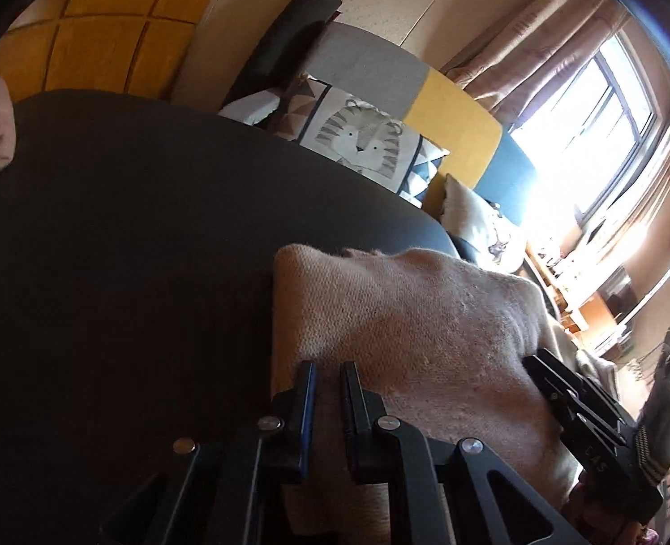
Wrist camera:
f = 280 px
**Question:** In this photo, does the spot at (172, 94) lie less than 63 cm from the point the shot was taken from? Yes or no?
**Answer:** No

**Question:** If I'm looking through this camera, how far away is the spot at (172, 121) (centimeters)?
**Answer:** Around 26.5 cm.

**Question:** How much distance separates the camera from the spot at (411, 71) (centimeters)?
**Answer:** Approximately 73.4 cm.

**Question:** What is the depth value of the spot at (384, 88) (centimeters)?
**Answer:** Around 75.3 cm.

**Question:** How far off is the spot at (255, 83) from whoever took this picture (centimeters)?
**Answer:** Roughly 75.3 cm.

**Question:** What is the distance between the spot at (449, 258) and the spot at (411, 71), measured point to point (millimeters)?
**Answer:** It's about 890 mm.

